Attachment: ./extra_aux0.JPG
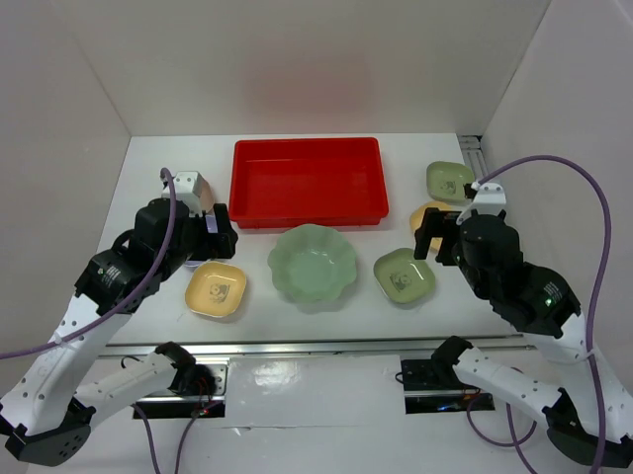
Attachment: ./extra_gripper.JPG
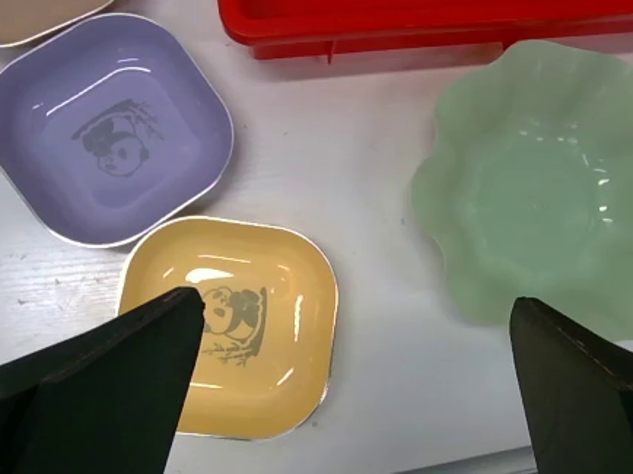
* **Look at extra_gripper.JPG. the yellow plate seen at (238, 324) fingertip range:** 28.1 cm.
